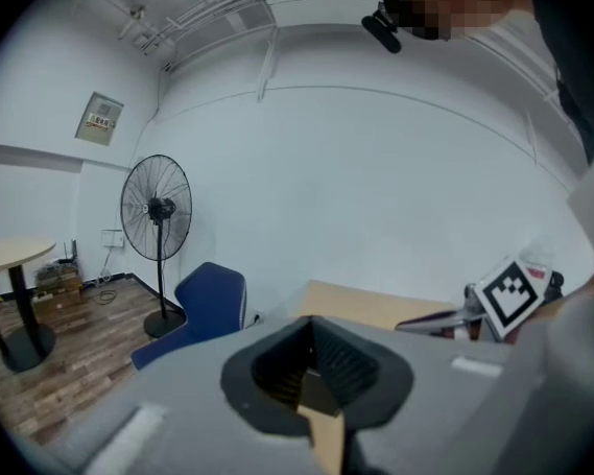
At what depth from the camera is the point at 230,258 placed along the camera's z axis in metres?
1.12

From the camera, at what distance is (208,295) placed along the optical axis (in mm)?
700

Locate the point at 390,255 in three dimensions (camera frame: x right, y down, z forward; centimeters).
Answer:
(55.4, 10.5, 84.0)

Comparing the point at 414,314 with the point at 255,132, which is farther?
the point at 255,132

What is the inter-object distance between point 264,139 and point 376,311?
49.50 inches

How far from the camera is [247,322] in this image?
43.54 inches

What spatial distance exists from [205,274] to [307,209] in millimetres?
686

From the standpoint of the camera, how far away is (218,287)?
70.3 centimetres

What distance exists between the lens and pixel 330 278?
36.93 inches

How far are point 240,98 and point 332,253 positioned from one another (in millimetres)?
1470

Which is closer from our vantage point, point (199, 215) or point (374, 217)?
point (374, 217)

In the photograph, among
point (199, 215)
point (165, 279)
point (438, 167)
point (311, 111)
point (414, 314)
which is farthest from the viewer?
point (165, 279)

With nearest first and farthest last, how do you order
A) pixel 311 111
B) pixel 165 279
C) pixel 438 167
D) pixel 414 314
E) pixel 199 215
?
pixel 414 314 → pixel 438 167 → pixel 311 111 → pixel 199 215 → pixel 165 279

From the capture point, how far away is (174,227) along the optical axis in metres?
1.09

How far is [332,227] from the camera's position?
92.4cm

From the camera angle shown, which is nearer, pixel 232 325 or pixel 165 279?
pixel 232 325

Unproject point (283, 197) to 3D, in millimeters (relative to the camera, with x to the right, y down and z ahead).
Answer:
(-88, -256, 994)

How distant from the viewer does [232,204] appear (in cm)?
109.5

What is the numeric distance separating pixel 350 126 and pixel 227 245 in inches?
46.82

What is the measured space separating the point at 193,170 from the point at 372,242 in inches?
59.71

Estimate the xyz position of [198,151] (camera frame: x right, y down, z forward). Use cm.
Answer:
(-86.8, -75.4, 117.0)

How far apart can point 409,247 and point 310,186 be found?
2.331ft

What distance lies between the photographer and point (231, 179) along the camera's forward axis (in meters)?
1.09
